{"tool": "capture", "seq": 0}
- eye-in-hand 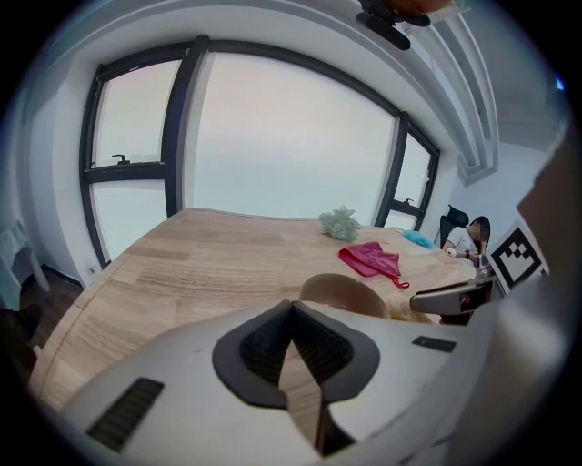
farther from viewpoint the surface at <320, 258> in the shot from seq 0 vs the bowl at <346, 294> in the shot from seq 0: The surface at <320, 258> in the shot from seq 0
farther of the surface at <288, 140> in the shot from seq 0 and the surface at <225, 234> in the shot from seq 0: The surface at <288, 140> in the shot from seq 0
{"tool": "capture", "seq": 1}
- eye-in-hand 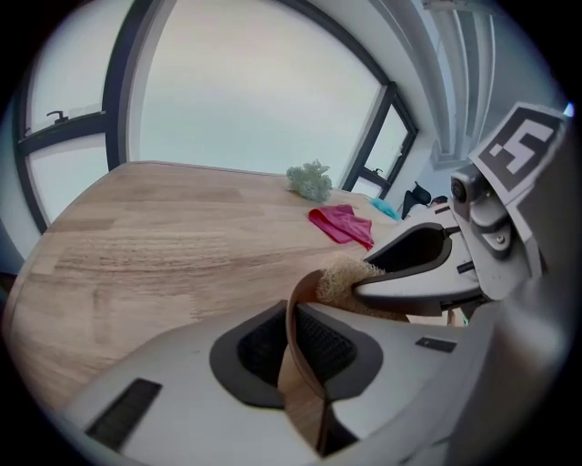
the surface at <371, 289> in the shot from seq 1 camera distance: 0.094 metres
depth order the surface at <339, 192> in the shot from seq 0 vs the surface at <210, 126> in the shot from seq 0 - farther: The surface at <339, 192> in the shot from seq 0
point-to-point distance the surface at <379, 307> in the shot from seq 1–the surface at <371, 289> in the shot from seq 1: 0.016 metres
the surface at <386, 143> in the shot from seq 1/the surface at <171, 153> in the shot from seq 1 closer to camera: The surface at <171, 153> in the shot from seq 1
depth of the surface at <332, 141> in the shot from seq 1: 0.911 metres
